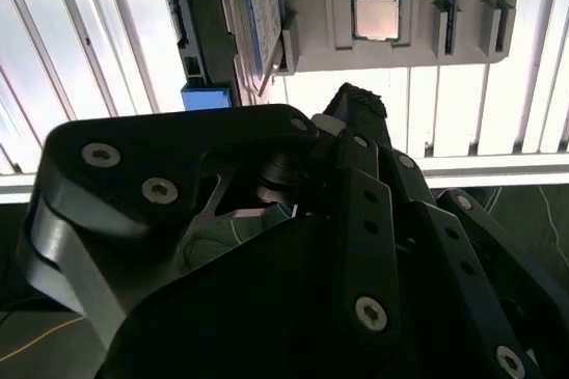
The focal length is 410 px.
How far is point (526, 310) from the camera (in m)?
0.094
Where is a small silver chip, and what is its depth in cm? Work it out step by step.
Location: (377, 9)
Edges: (355, 16), (399, 16)
Size in pixels = 399 − 355 = 44 px
Actual size ≈ 3.1 cm
Distance from the camera = focal length × actual size / size in pixels = 410 × 3.1 / 44 = 28.9 cm
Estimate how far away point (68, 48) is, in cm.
33.4
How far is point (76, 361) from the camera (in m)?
1.565
